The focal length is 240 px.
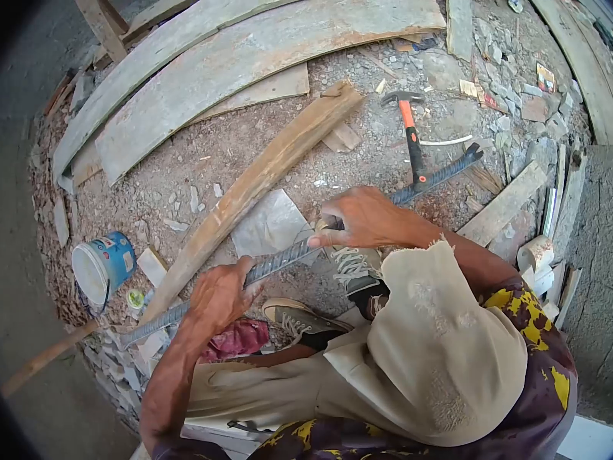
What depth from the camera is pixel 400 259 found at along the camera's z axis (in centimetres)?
18.0

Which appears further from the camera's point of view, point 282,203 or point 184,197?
point 184,197

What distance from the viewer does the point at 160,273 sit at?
24.48 inches

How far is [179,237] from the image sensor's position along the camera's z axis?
621 millimetres

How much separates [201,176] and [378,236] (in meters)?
0.463

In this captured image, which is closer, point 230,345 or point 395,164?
point 395,164

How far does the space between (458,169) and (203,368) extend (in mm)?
607

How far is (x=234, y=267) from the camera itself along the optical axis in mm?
321

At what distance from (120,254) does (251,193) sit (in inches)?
19.62

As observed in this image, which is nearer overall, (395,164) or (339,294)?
(395,164)

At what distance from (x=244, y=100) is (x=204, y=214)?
30.3cm

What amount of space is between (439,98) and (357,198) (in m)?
0.386

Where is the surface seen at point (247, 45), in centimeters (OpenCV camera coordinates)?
(-13.2, -38.6, 37.1)

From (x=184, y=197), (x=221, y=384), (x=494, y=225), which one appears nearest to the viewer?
(x=221, y=384)

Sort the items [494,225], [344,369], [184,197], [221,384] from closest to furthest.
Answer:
[344,369]
[221,384]
[494,225]
[184,197]

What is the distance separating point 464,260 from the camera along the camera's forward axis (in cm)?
27.9

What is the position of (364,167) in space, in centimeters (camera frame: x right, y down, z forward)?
(12.4, -13.5, 48.7)

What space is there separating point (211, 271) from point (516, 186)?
675mm

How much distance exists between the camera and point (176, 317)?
33.6 cm

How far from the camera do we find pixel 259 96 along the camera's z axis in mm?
443

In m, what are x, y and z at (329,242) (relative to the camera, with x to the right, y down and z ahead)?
(0.030, 0.017, 0.314)

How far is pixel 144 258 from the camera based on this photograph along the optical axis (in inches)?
24.21

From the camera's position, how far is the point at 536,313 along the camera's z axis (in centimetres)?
15.7
